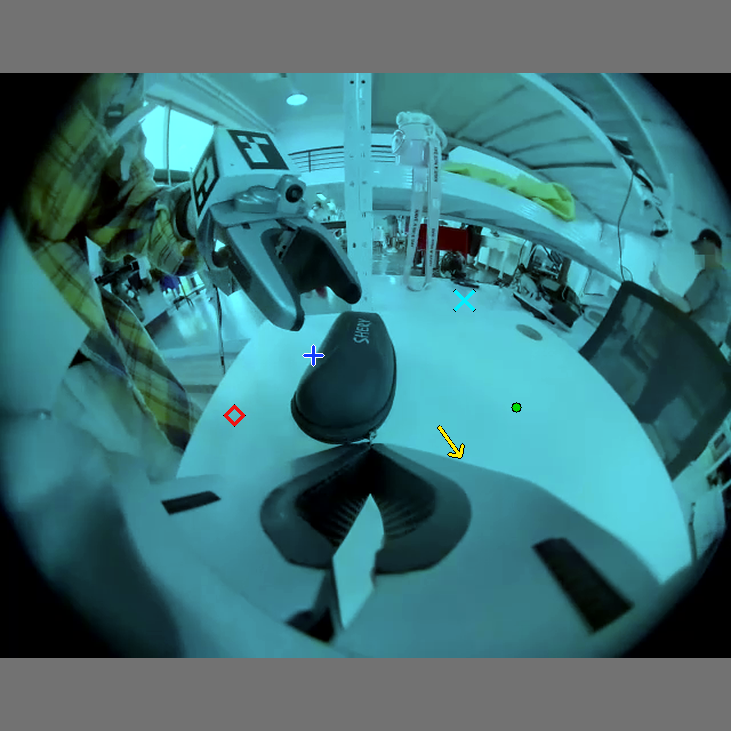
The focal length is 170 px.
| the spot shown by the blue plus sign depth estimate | 224 mm |
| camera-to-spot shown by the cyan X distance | 652 mm |
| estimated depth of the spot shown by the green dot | 152 mm |
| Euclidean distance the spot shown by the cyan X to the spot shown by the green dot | 630 mm |
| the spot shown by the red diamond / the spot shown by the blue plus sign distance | 119 mm |
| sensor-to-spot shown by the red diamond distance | 150 mm |
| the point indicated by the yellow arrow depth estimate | 123 mm |
